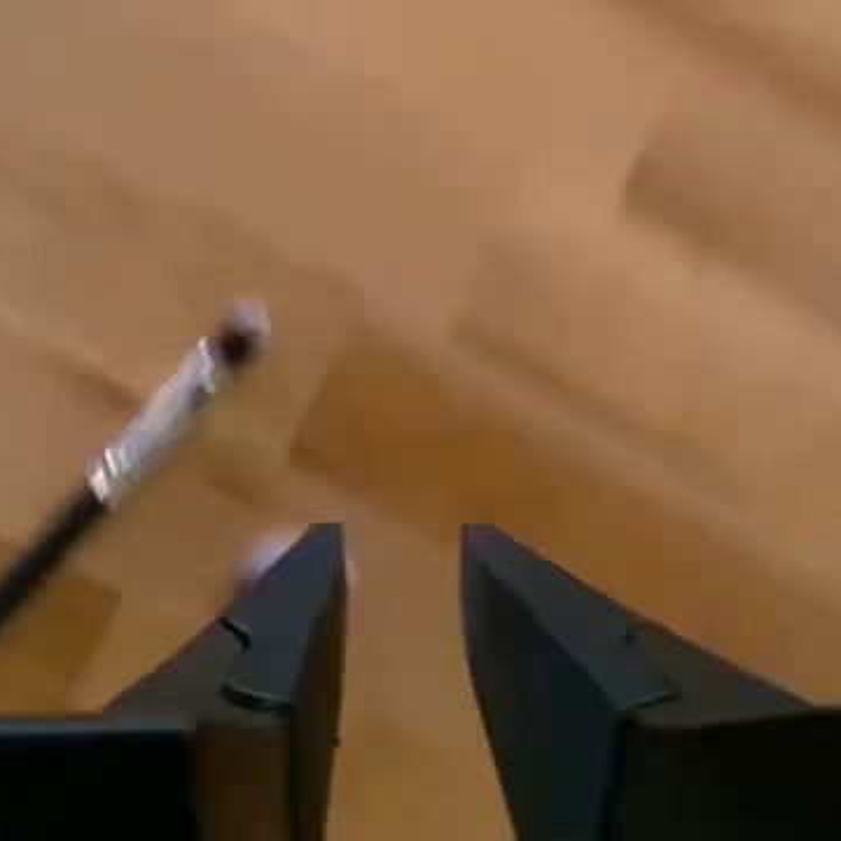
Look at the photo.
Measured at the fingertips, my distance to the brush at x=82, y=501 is 93 mm.
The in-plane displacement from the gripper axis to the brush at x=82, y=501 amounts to 69 mm left and 21 mm down.
